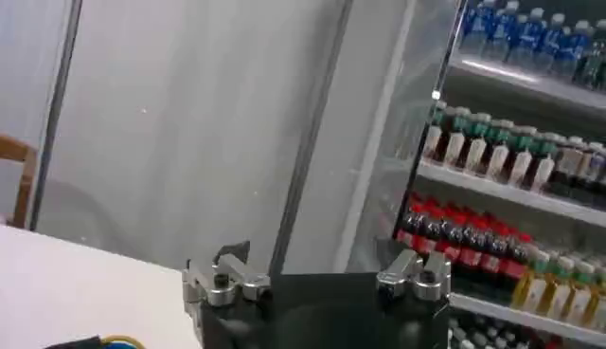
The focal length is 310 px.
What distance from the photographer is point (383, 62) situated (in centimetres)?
146.7

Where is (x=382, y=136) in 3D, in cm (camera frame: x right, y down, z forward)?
(30.3, -17.7, 125.8)

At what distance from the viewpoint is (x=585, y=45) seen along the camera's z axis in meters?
0.953

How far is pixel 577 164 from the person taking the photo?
3.102 feet

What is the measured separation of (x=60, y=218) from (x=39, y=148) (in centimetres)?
35.6

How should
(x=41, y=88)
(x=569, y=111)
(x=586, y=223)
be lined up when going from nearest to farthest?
(x=569, y=111) → (x=586, y=223) → (x=41, y=88)

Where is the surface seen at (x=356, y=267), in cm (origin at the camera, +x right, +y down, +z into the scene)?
(18.4, 32.2, 115.7)

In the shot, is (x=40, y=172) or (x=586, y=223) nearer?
(x=586, y=223)

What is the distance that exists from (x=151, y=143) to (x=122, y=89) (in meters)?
0.289

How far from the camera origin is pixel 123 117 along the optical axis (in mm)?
1509

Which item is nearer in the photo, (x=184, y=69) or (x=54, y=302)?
(x=54, y=302)

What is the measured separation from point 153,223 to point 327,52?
1184 millimetres

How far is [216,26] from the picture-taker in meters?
1.467

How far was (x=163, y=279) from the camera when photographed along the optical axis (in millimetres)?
475

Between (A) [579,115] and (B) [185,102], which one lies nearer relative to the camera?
(A) [579,115]

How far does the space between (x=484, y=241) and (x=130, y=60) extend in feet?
5.456

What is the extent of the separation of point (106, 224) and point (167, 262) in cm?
35.6

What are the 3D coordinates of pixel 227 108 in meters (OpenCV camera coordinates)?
(-0.380, -0.345, 1.508)

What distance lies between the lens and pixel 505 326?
113.8 centimetres

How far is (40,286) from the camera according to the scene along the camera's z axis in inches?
14.99

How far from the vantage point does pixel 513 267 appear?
94.4 centimetres

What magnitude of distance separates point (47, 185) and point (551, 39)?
2.156 meters

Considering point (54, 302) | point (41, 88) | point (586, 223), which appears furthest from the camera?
point (41, 88)
